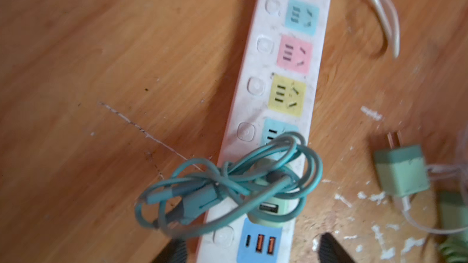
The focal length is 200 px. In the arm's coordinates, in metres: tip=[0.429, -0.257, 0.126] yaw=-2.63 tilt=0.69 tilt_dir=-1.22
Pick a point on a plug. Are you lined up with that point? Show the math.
Plug: pixel (400, 162)
Going straight down, the gripper lands at: (238, 214)
Offset right in the image ≈ 0.168 m
Offset up in the image ≈ 0.042 m
Image right, in the arm's axes = (cos(yaw), sin(yaw)) = (cos(-2.63), sin(-2.63)) = (-0.872, -0.490)
Image up, in the arm's axes = (-sin(yaw), cos(yaw)) = (0.490, -0.872)
Move = offset right × image right + offset up × image up = 0.168 × (-0.872, -0.490) + 0.042 × (0.490, -0.872) = (-0.126, -0.119) m
Target = tip + move = (0.429, -0.257) + (-0.126, -0.119) = (0.303, -0.376) m
Distance to move = √((-0.126)² + (-0.119)²) = 0.173 m
Lined up (within 0.02 m)? 0.173 ≥ 0.02, so no
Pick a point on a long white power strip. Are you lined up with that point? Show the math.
Long white power strip: pixel (276, 87)
Going straight down, the gripper lands at: (238, 214)
Offset right in the image ≈ 0.035 m
Offset up in the image ≈ 0.109 m
Image right, in the arm's axes = (cos(yaw), sin(yaw)) = (cos(-2.63), sin(-2.63)) = (-0.872, -0.490)
Image up, in the arm's axes = (-sin(yaw), cos(yaw)) = (0.490, -0.872)
Move = offset right × image right + offset up × image up = 0.035 × (-0.872, -0.490) + 0.109 × (0.490, -0.872) = (0.023, -0.112) m
Target = tip + move = (0.429, -0.257) + (0.023, -0.112) = (0.452, -0.369) m
Distance to move = √(0.023² + (-0.112)²) = 0.114 m
Lined up (within 0.02 m)? 0.114 ≥ 0.02, so no
